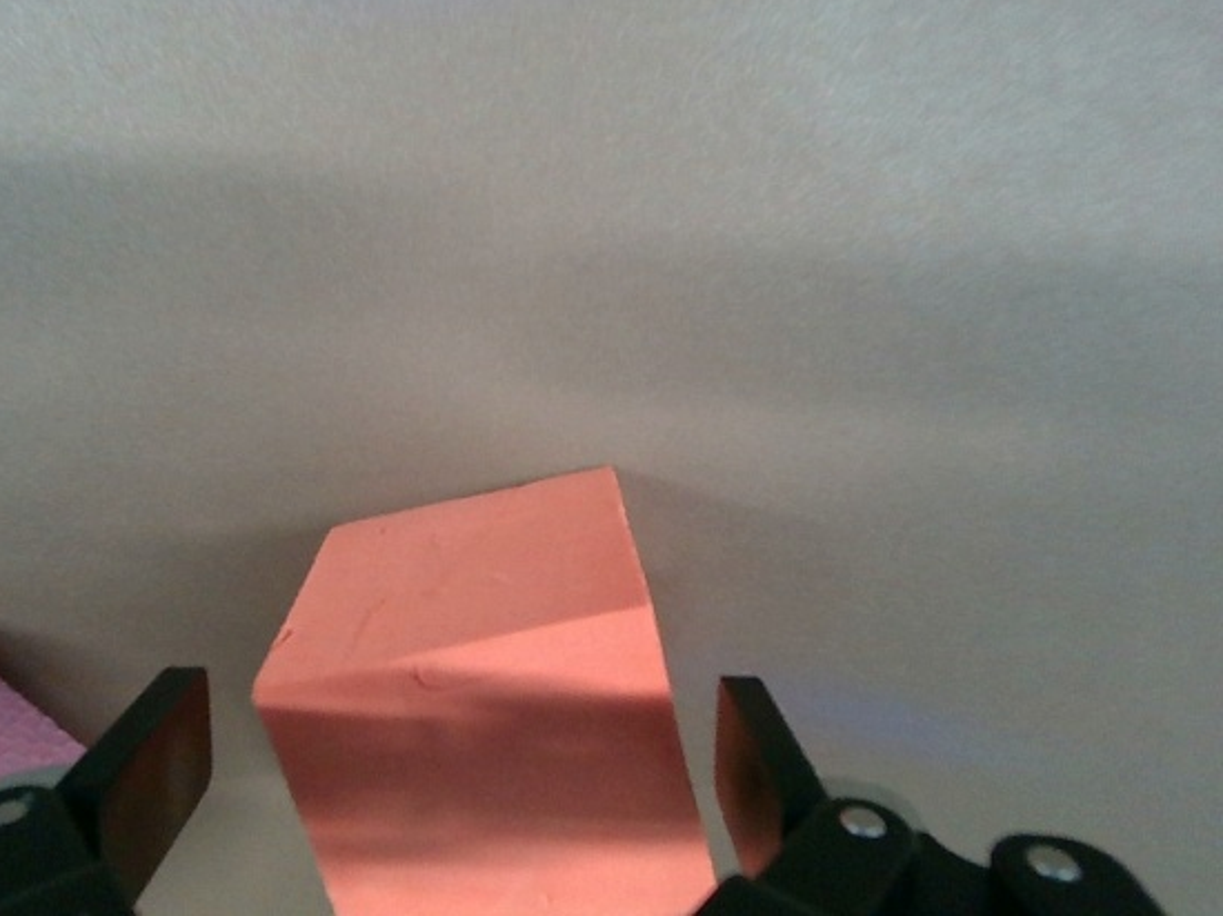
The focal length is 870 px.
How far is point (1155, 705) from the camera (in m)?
0.195
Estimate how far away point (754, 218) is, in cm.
16.6
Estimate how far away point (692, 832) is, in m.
0.134
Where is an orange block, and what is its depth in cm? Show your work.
Pixel: (463, 705)
Endpoints: (285, 772), (668, 683)
Size in pixels = sqrt((668 - 285)**2 + (772 - 683)**2) = 393 px
True size ~ 6.0 cm
Depth = focal length * true size / size in pixels = 870 * 6.0 / 393 = 13.3 cm
